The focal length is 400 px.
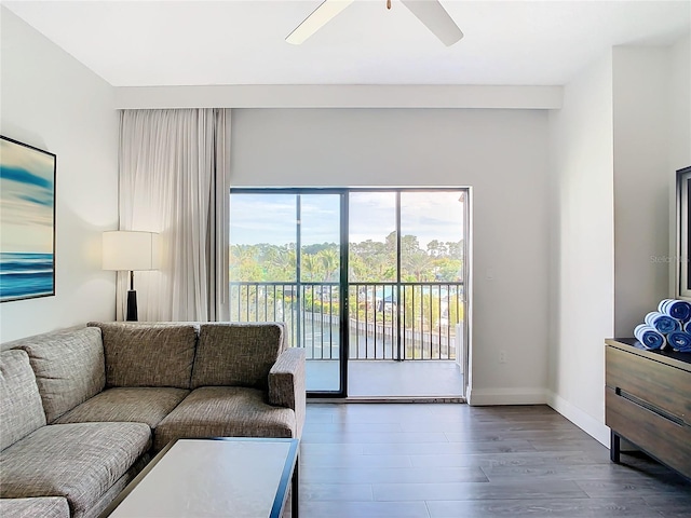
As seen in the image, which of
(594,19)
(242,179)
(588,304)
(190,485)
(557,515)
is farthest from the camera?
(242,179)

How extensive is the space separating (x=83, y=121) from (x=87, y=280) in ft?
3.97

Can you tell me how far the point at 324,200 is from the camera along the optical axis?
12.4ft

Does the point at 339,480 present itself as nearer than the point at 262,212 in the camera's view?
Yes

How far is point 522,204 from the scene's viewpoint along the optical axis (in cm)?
365

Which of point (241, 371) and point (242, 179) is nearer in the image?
point (241, 371)

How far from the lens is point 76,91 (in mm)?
2953

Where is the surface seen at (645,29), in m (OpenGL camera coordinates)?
(1.91, 1.46, -2.55)

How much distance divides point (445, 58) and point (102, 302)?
3.32 metres

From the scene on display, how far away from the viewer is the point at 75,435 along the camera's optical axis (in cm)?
195

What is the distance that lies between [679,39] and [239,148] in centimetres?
335

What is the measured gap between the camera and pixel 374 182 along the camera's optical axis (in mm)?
3625

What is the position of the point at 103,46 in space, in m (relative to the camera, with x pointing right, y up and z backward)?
(-1.69, 1.48, -2.79)

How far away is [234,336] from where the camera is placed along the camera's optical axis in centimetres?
285

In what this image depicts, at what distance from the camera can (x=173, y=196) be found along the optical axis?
354cm

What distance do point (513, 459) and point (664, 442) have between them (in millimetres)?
834

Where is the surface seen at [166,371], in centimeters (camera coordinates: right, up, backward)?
(-123, -78, -277)

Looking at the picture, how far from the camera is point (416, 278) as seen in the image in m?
5.14

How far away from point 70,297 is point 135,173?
1236 mm

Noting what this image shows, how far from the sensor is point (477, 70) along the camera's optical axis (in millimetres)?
3156

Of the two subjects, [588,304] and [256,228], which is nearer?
[588,304]

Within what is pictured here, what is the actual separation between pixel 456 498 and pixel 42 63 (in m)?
3.70

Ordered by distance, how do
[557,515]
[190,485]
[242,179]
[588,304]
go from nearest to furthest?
[190,485]
[557,515]
[588,304]
[242,179]
